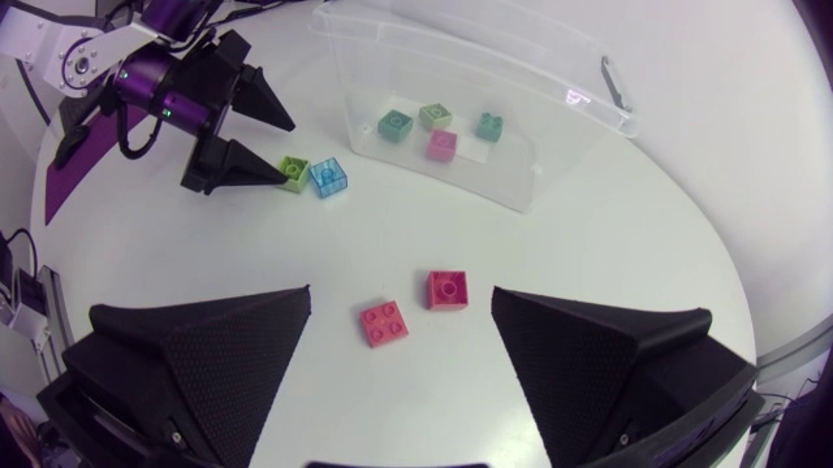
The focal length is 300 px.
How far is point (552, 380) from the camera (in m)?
0.061
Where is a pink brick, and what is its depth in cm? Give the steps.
Pixel: (383, 323)
Endpoints: (364, 330), (401, 317)
Span in the image = sqrt((401 - 364)^2 + (330 - 317)^2) = 39 px
Actual span: about 3.2 cm
Depth = focal length * actual span / span in the image = 300 * 3.2 / 39 = 24.6 cm
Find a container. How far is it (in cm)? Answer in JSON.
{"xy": [473, 56], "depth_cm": 17.7}
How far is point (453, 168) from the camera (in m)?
0.310
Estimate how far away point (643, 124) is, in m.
0.420
